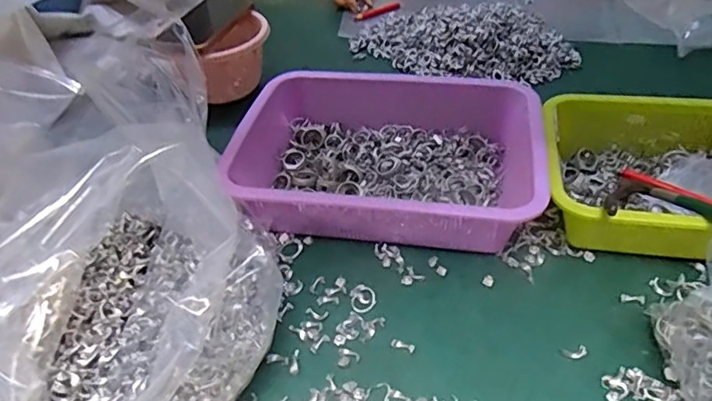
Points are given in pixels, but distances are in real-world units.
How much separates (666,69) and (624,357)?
481 millimetres

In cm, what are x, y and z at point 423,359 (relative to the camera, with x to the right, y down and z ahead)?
(5.4, 12.7, 44.1)

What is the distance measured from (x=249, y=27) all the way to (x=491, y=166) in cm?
37.5

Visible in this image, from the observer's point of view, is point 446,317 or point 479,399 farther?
point 446,317

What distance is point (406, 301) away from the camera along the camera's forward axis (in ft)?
1.598

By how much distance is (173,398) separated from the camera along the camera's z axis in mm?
394

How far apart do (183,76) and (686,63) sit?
655mm

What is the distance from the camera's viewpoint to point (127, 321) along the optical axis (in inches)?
16.22

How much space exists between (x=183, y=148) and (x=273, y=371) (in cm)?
23.0

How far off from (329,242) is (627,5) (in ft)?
2.353

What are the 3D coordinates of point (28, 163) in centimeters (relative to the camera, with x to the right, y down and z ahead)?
(-33.5, -3.8, 56.4)

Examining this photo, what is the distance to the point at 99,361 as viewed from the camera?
39.5 centimetres

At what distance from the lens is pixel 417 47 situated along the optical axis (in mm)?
794

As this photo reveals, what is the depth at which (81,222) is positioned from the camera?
354 millimetres

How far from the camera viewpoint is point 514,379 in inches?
16.72

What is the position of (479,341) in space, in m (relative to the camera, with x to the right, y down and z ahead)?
(0.102, 0.116, 0.454)

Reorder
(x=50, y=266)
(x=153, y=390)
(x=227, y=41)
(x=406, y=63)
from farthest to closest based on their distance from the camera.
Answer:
(x=406, y=63) > (x=227, y=41) > (x=153, y=390) > (x=50, y=266)

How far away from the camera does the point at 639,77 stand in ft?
2.428

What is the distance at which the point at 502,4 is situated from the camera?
0.896 meters

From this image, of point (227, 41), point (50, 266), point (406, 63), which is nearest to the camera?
point (50, 266)

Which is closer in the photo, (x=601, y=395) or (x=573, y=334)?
(x=601, y=395)

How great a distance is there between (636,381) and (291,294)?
28.7cm
